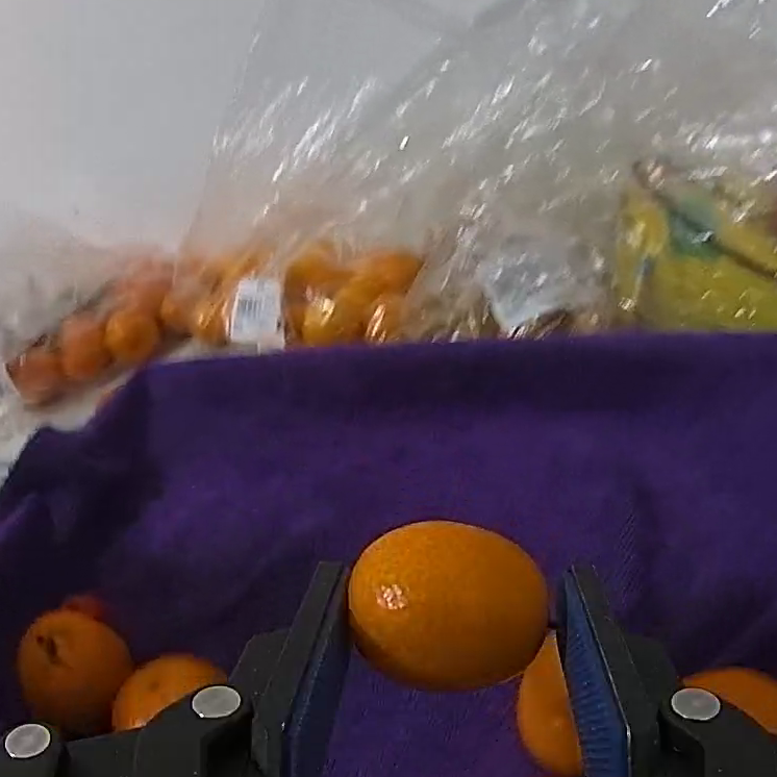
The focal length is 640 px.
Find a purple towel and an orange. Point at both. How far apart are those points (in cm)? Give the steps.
Purple towel: pixel (742, 492), depth ≈ 20.8 cm
Orange: pixel (446, 604), depth ≈ 10.1 cm
Offset in the image plane ≈ 10.2 cm
Depth offset = 20.8 − 10.1 = 10.7 cm
Distance = √(offset in the image plane² + depth offset²) = √(10.2² + 10.7²) = 14.8 cm
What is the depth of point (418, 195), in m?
0.331
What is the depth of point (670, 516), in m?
0.211
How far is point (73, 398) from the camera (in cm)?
38.9
